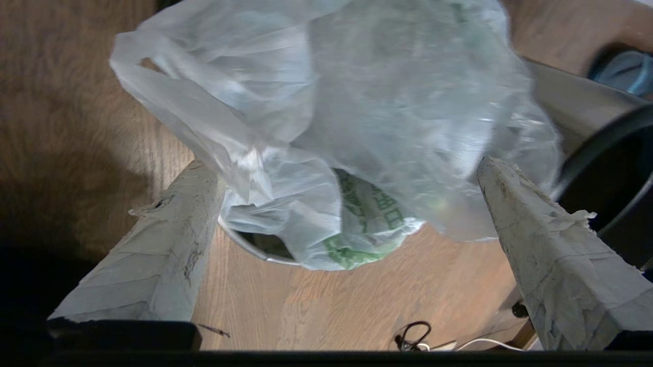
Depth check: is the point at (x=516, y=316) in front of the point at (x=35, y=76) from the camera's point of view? No.
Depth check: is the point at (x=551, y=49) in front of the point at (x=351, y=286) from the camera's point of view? Yes.
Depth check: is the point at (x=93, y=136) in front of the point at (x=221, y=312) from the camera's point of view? Yes.
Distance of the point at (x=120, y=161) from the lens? 0.45 metres.
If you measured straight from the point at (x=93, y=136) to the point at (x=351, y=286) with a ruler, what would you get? 0.66 metres.
